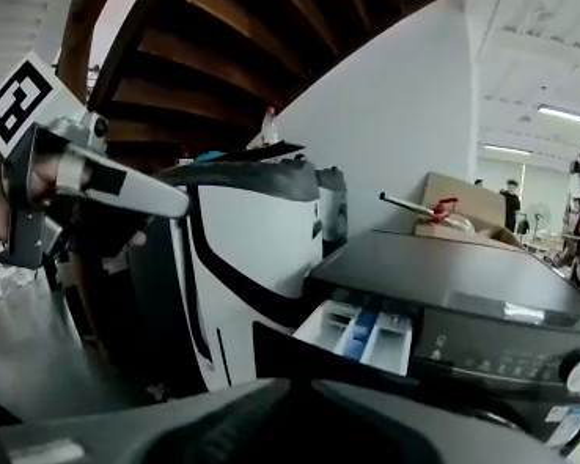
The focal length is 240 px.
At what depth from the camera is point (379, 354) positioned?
0.985 ft

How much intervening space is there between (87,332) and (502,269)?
89.71 inches

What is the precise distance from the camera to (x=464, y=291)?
35.1cm

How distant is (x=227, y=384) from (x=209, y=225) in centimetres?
55.9

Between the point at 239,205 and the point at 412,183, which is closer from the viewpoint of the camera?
the point at 239,205

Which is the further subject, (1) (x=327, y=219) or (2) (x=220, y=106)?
(2) (x=220, y=106)

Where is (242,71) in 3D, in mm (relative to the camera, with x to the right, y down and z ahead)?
(-302, -1030, 1378)

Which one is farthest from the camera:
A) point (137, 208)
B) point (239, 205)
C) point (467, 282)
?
point (239, 205)

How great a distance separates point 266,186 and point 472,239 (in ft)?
2.892

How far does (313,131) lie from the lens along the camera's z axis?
5.894ft

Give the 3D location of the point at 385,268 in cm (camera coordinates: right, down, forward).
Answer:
(20.0, 7.3, 46.6)

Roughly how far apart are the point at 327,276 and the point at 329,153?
154.5cm

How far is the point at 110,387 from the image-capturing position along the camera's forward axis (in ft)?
3.277

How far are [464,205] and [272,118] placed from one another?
1.309 meters

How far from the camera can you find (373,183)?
1708 millimetres

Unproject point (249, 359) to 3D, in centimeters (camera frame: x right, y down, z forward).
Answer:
(-13.4, 40.4, 68.2)

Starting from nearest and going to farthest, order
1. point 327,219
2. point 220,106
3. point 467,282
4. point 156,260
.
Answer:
1. point 467,282
2. point 156,260
3. point 327,219
4. point 220,106

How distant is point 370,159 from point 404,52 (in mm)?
830

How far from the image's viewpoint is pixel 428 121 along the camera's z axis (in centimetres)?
145.8

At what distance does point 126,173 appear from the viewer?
149mm

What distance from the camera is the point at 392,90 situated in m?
1.498

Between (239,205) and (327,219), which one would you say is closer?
(239,205)

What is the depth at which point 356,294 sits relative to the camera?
38.3 centimetres
